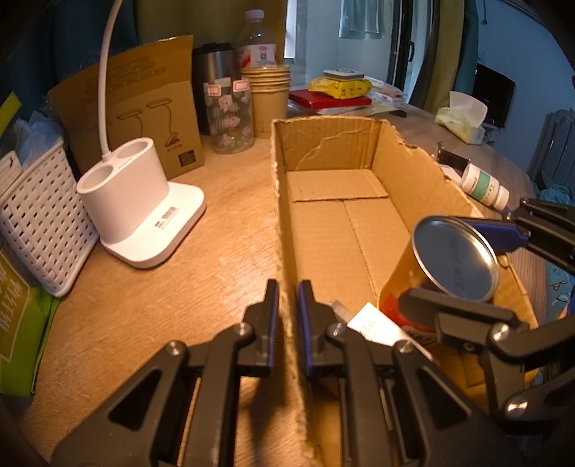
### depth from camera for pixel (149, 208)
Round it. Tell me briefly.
Around 18 cm.

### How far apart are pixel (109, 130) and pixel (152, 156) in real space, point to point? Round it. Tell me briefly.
My estimate is 8 cm.

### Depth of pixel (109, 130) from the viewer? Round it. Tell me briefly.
Looks like 16 cm.

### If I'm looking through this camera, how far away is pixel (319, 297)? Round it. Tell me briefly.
About 14 cm from the camera.

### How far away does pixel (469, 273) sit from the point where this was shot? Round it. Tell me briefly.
That's 8 cm.

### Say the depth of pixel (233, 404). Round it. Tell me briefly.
Approximately 5 cm.

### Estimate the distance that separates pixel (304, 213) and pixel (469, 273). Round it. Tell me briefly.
I get 15 cm.

